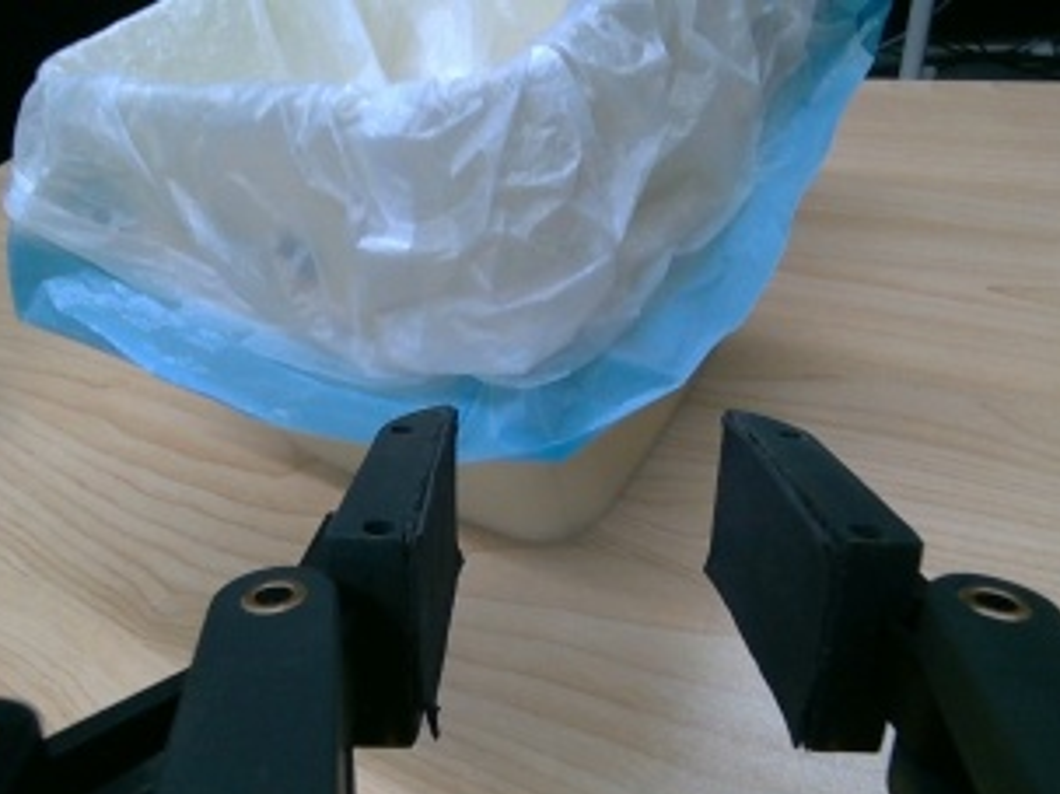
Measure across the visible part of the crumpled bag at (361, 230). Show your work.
Physical span ≈ 19.8 cm
Opposite edges: (12, 230), (785, 230)
Span in pixels = 785 − 12 = 773 px
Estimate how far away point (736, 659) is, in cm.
20.0
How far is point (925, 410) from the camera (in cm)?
24.5
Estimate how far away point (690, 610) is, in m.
0.212
